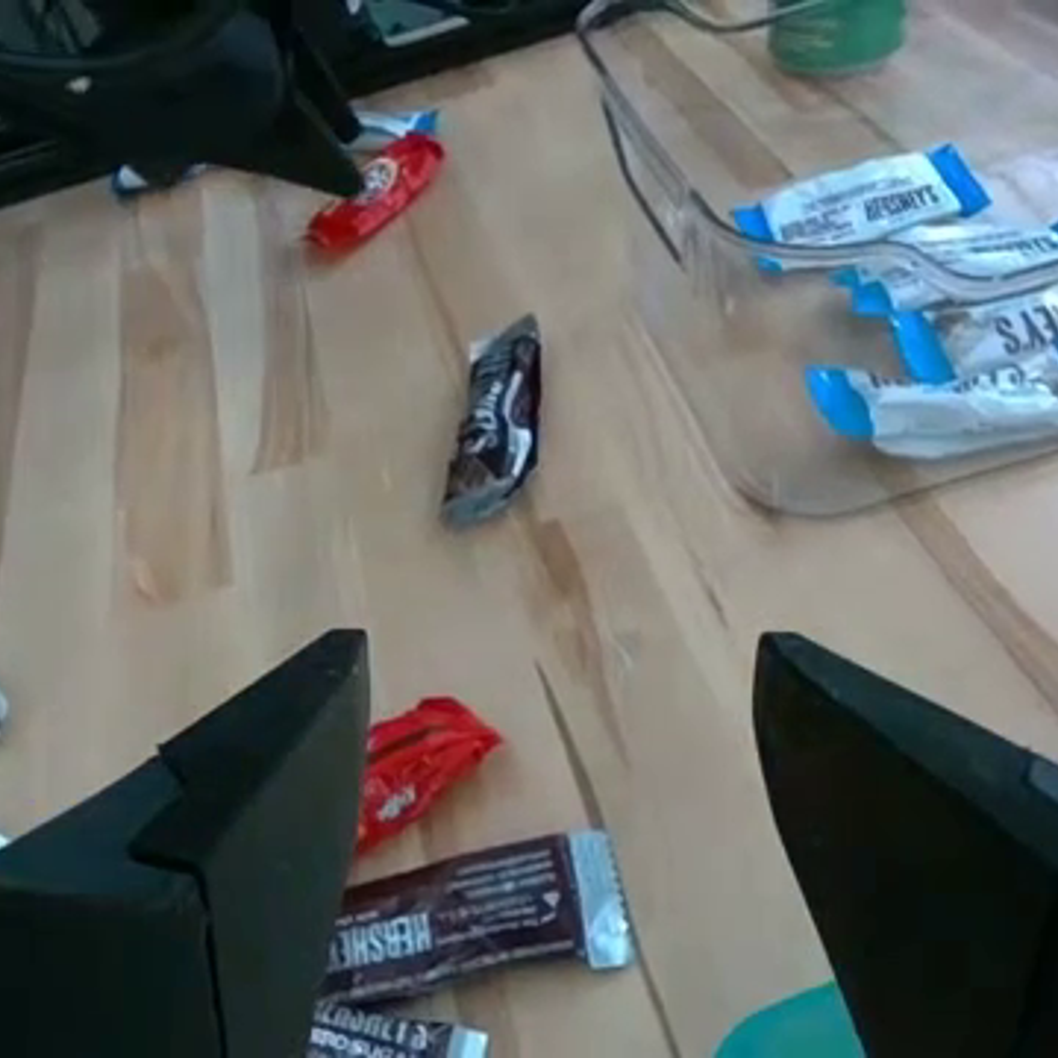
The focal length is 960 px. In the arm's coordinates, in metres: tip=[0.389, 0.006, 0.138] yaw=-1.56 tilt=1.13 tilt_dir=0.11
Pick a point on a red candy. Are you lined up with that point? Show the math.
Red candy: at (398, 171)
Going straight down, the gripper lands at: (677, 1040)
Error right in the picture: about -0.083 m
Error up in the picture: about 0.373 m
Picture right, in the arm's axes = (cos(yaw), sin(yaw)) = (cos(-1.56), sin(-1.56)) = (0.011, -1.000)
Picture up, in the arm's axes = (-sin(yaw), cos(yaw)) = (1.000, 0.011)
Move = error right * picture right + error up * picture up = -0.083 * (0.011, -1.000) + 0.373 * (1.000, 0.011) = (0.372, 0.087) m
Target = tip + move = (0.389, 0.006) + (0.372, 0.087) = (0.761, 0.093) m
Length of the move = sqrt(0.372^2 + 0.087^2) = 0.382 m
Lined up (within 0.02 m)? 0.382 >= 0.02, so no
